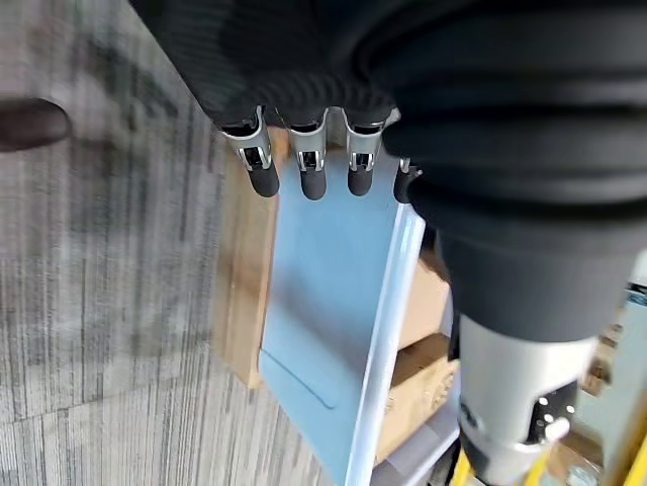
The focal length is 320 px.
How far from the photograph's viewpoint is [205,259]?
24.24 inches

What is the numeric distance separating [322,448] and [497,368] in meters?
0.425

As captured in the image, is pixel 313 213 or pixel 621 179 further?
pixel 313 213

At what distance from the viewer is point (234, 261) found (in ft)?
1.915

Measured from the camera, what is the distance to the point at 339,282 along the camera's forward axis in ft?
1.266

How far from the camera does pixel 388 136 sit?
0.229 ft

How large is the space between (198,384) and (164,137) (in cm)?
49.9

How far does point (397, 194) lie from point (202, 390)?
0.692m

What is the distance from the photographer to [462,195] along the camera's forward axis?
0.061m

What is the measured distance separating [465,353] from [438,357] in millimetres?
483

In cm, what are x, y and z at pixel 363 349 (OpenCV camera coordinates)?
(3.7, 9.9, 35.4)

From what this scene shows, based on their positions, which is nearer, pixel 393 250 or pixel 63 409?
pixel 393 250

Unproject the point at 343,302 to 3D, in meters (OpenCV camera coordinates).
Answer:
(0.015, 0.049, 0.381)

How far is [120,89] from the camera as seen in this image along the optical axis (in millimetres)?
456

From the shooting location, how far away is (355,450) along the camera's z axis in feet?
1.144

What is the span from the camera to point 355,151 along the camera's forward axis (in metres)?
0.147

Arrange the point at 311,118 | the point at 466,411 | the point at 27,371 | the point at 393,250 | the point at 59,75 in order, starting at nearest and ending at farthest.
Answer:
the point at 466,411, the point at 311,118, the point at 393,250, the point at 59,75, the point at 27,371
